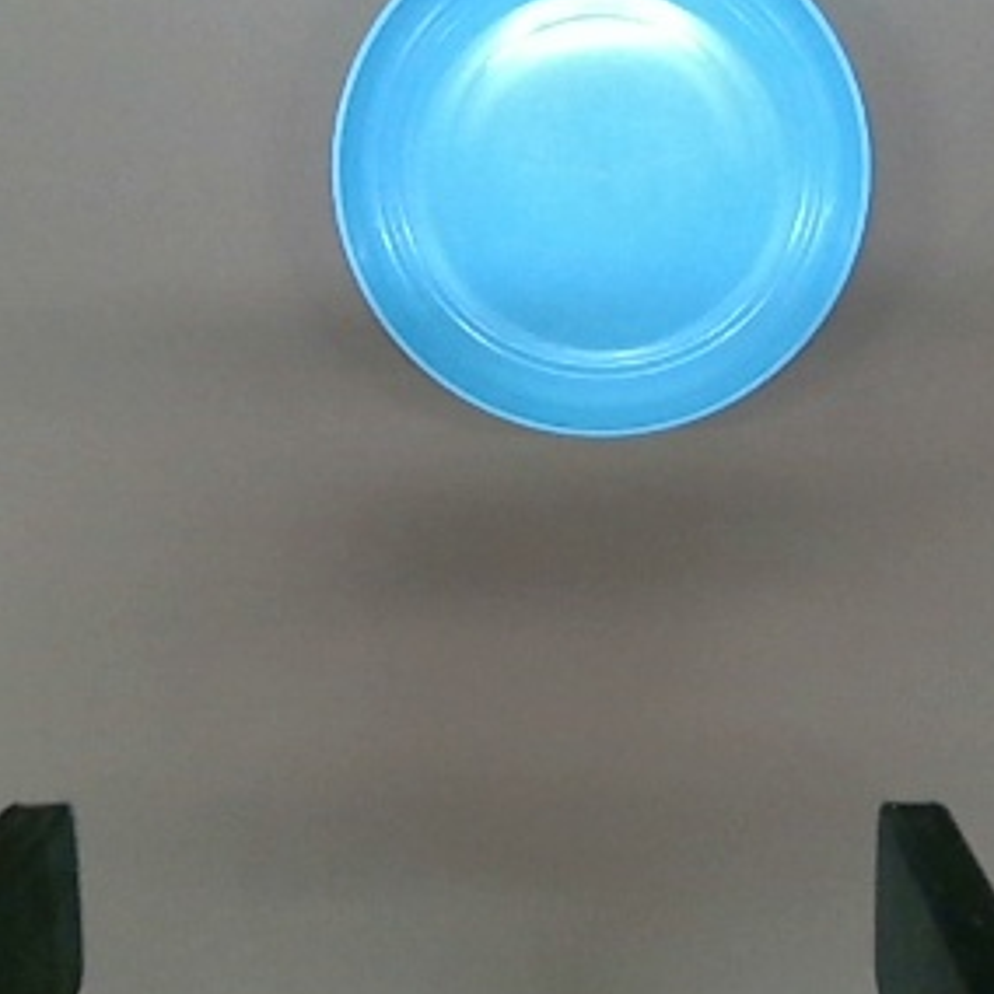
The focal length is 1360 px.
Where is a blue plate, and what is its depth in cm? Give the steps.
Location: (600, 148)
Edge pixels: (334, 169), (869, 169)
Size in pixels = 869 - 334 = 535 px
Actual size ~ 19.8 cm
Distance = focal length * actual size / size in pixels = 1360 * 19.8 / 535 = 50.3 cm
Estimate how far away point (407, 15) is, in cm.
49.6
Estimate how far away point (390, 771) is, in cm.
57.4
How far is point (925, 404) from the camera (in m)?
0.539
